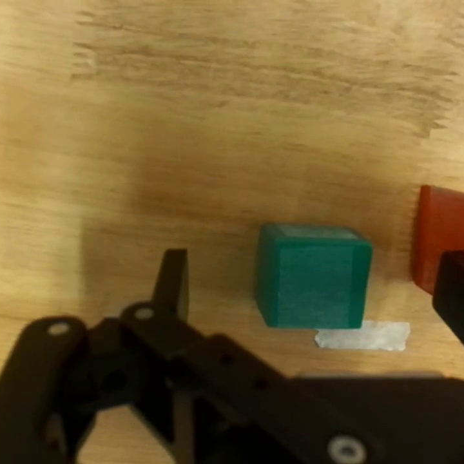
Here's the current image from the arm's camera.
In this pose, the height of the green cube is 0.026 meters.
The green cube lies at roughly 0.156 meters from the camera.
